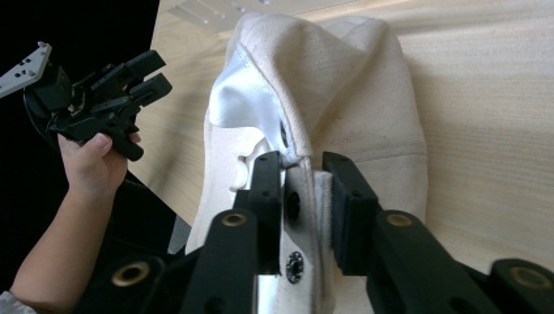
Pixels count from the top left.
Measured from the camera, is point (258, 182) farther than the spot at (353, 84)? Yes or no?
No.
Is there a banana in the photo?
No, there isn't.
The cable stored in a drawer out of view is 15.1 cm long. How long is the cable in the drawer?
15.1 cm
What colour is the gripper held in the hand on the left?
The gripper held in the hand is mostly black.
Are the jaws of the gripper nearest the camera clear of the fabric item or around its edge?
Around its edge
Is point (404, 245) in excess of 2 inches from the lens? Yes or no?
Yes.
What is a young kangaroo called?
A joey
